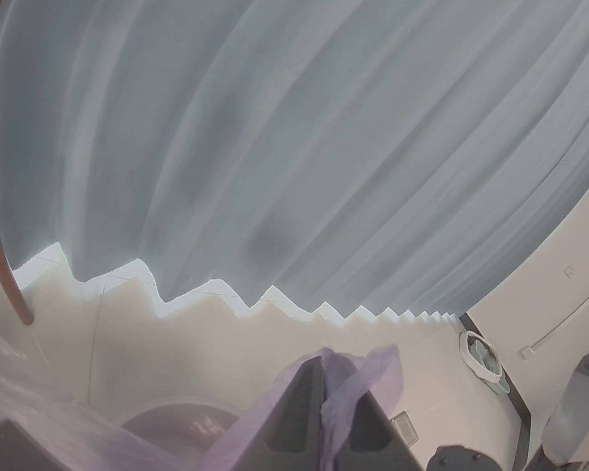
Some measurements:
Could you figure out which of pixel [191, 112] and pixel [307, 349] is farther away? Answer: pixel [307, 349]
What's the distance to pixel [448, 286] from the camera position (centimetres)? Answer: approx. 100.8 centimeters
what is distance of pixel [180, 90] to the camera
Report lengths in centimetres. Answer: approx. 30.5 centimeters
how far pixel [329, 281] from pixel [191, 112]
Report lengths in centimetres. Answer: approx. 54.5 centimeters
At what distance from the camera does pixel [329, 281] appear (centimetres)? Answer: approx. 67.0 centimeters
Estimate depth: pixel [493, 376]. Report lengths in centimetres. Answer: approx. 103.0 centimeters
